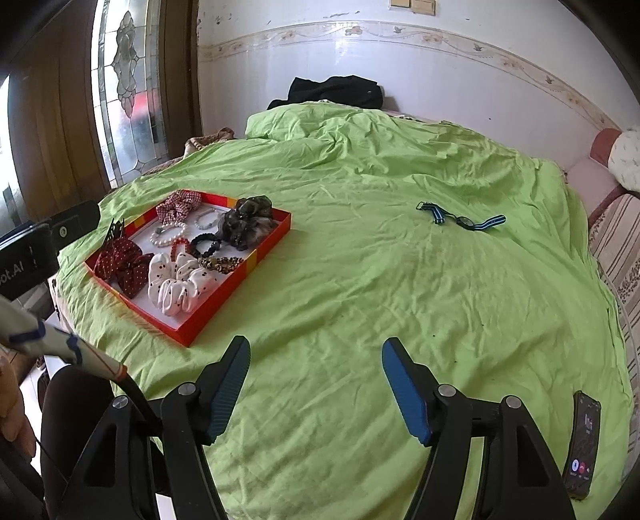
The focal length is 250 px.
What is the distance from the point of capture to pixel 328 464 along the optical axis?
6.24 inches

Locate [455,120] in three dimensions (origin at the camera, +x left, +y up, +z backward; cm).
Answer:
(-50.9, 56.8, -65.4)

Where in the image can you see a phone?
(582, 444)

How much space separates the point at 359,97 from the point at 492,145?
1.498ft

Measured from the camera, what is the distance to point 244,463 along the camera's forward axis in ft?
0.508

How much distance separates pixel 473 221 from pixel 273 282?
470 millimetres

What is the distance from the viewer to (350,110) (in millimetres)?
629

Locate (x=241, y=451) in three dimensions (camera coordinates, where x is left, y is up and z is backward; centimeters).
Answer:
(6.4, -14.9, -16.3)

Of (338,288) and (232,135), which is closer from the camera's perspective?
(338,288)

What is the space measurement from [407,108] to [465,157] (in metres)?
0.388

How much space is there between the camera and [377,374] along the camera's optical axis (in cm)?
22.1

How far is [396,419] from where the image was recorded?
0.186 metres

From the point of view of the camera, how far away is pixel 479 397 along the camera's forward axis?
195mm

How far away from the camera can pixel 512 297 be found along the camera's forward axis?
0.306 meters

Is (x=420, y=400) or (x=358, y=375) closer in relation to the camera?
(x=420, y=400)

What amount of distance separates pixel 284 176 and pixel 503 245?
0.538 m

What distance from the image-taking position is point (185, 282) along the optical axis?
0.253m

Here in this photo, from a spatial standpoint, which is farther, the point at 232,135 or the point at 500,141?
the point at 232,135

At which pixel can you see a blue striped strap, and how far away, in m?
[463,222], 0.467 m
